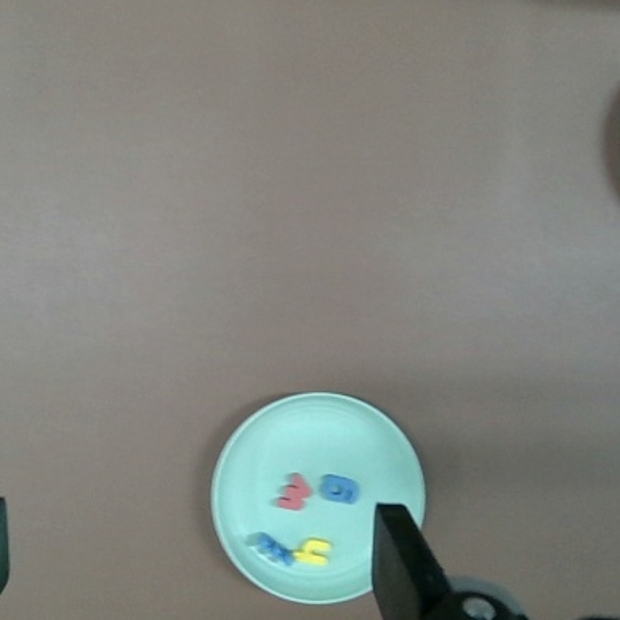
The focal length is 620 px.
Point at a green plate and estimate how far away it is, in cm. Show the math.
Position in the image: (354, 439)
Edges: (248, 577), (381, 412)
Apparent size = √((381 − 248)² + (577 − 412)²) = 212 px
Real size ≈ 19.8 cm
Distance from the camera = focal length × real size ÷ apparent size = 620 × 19.8 ÷ 212 = 57.9 cm
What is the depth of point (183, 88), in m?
0.614
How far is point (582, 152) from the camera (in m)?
0.623
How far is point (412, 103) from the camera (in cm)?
62.0
